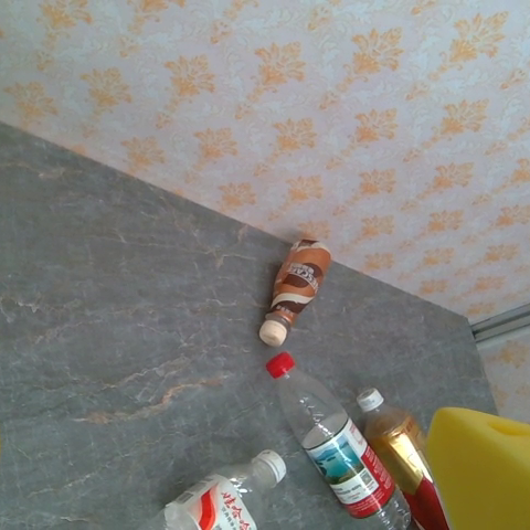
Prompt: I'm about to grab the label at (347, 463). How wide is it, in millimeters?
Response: 61 mm.

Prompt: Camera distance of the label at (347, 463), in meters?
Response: 0.470 m.

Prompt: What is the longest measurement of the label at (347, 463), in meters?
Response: 0.088 m.

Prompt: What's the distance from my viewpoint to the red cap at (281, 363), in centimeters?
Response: 50.3 cm.

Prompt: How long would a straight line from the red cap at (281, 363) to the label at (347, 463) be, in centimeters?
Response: 12.6 cm.

